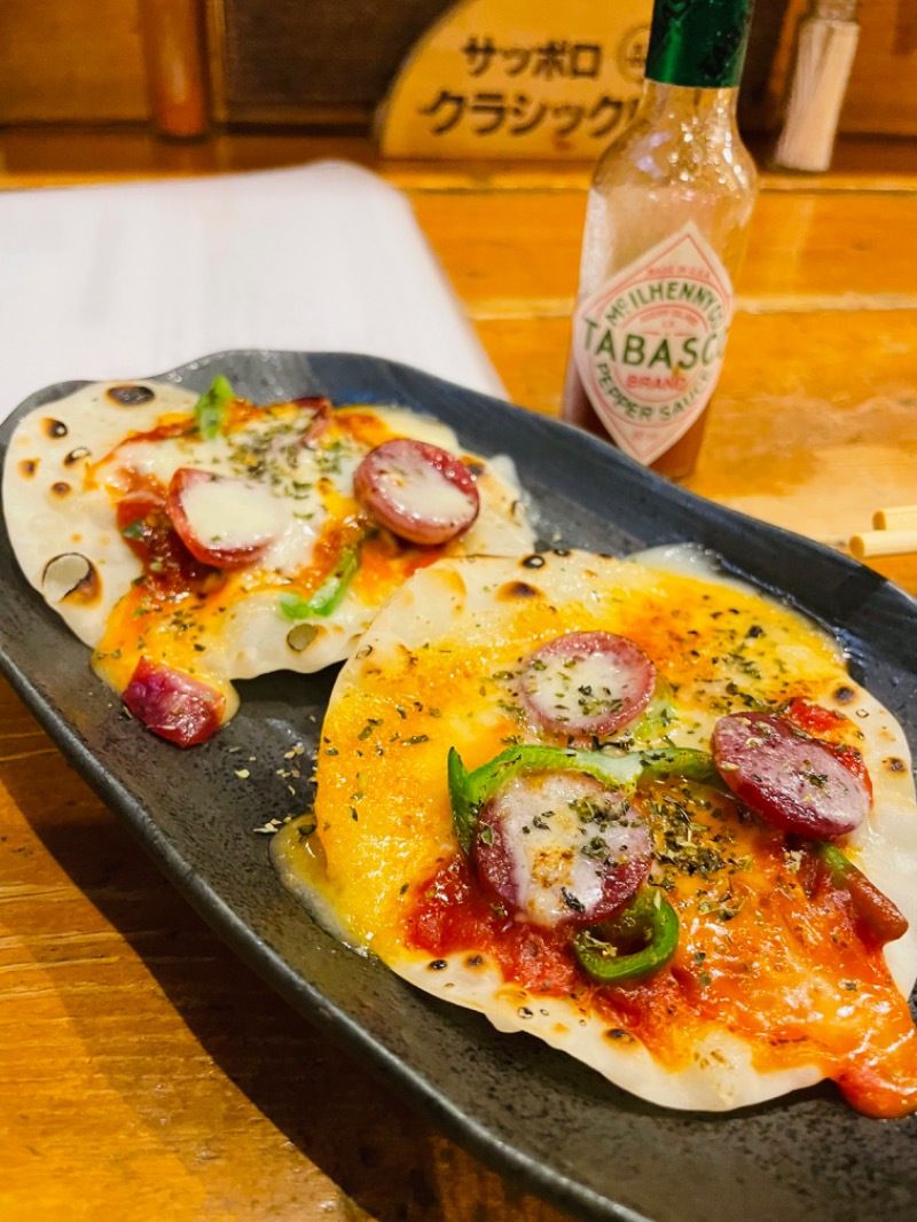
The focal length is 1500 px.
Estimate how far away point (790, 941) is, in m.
0.24
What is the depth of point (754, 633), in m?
0.29
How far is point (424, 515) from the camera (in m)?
0.31
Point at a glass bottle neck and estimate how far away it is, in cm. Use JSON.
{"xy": [689, 104], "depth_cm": 32.1}
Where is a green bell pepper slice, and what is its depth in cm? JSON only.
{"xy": [565, 762], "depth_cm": 25.1}
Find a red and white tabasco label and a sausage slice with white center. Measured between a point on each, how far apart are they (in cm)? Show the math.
Red and white tabasco label: pixel (655, 344), depth ~ 33.3 cm
Sausage slice with white center: pixel (562, 848), depth ~ 24.1 cm
Difference across the image ~ 10.1 cm
Depth difference = 33.3 - 24.1 = 9.2 cm
Straight-line distance = sqrt(difference across the image**2 + depth difference**2) = sqrt(10.1**2 + 9.2**2) = 13.7 cm
